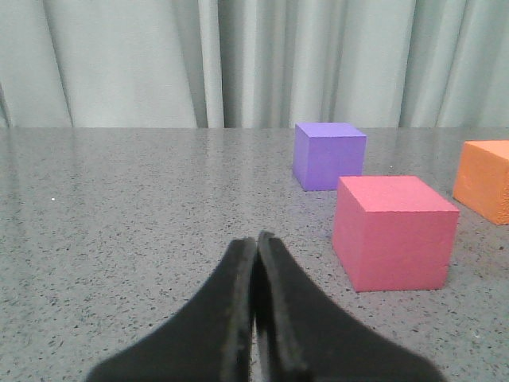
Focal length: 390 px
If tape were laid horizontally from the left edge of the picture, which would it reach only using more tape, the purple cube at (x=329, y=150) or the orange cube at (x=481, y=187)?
the orange cube
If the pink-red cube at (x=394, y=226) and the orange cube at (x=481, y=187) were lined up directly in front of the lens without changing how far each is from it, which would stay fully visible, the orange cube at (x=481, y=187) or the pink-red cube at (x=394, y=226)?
the pink-red cube
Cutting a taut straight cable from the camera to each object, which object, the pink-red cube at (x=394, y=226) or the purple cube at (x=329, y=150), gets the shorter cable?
the pink-red cube
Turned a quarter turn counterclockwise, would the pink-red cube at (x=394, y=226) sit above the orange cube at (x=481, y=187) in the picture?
no
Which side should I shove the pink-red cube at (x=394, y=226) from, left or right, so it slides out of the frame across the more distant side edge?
right
